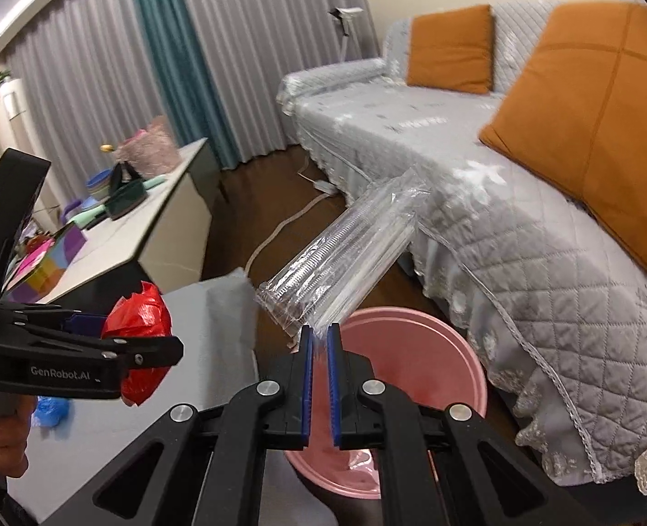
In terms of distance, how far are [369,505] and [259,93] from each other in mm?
2307

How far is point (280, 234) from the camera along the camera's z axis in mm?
1126

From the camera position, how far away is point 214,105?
68.98 inches

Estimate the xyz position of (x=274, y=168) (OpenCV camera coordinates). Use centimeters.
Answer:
(-33.1, -64.8, 182.5)

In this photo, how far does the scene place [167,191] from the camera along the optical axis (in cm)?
64.8

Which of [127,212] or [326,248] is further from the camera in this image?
[127,212]

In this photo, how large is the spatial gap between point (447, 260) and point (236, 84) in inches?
80.54

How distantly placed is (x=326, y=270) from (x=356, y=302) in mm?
25

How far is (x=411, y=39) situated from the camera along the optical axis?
0.964 meters

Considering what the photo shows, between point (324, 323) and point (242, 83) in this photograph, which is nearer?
point (324, 323)

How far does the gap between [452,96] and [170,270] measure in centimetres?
104.5

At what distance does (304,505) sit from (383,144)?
2.070 ft

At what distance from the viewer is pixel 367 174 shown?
0.681m

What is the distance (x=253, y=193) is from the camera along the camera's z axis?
155.6cm

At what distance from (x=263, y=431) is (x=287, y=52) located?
230.8 centimetres

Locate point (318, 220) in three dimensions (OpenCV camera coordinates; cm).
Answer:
(-2.1, -17.2, 113.6)

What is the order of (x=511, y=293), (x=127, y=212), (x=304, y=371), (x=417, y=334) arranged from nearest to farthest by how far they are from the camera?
(x=304, y=371) → (x=511, y=293) → (x=417, y=334) → (x=127, y=212)

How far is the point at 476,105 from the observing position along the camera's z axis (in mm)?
642

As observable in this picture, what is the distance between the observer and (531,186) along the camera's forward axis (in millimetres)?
272

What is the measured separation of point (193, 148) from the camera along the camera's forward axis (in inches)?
43.73

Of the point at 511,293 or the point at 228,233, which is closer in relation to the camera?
the point at 511,293

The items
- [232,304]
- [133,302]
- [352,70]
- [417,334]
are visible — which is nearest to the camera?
[133,302]

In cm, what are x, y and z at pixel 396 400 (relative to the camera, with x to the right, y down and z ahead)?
(2.0, 3.8, 6.9)
